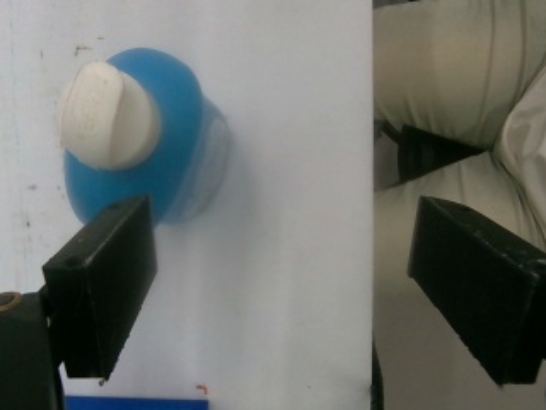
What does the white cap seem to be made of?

plastic

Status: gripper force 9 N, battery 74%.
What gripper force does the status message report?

The gripper force is 9 N.

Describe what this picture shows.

A blue bottle with a white cap stands on a white table between two black gripper fingers, with a person's light-coloured trousers visible beside the table.

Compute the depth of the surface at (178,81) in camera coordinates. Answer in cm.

14.3 cm

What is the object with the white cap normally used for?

holding liquid

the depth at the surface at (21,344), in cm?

5.5 cm

